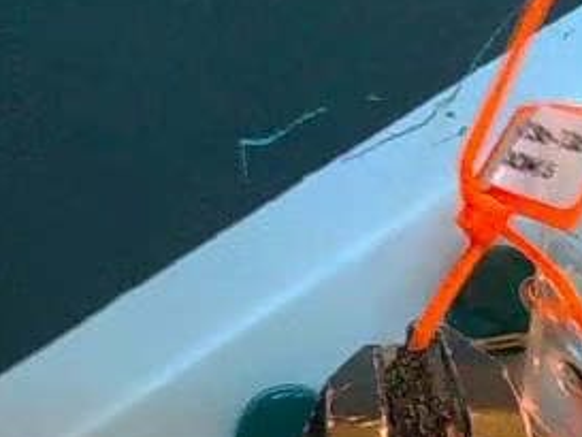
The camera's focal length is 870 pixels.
Q: Let me know the depth of pixel (218, 216). Measure in cm. Number only.
A: 15.6
Q: Pixel (33, 425) to pixel (237, 301), how far? Measure in cm. Number only.
A: 4.1
Q: Pixel (493, 371) and pixel (231, 386): how much farther off is the second one? Measure in cm. Number only.
A: 6.2
Q: What's the distance from my viewpoint to pixel (33, 425)? Measure in cm. Number only.
A: 14.8
Q: Pixel (352, 18) is how far from the camera? Measure in cm. Number only.
A: 16.2
Q: At what distance from the camera does pixel (465, 18) appear? Measure in cm. Number only.
A: 16.2
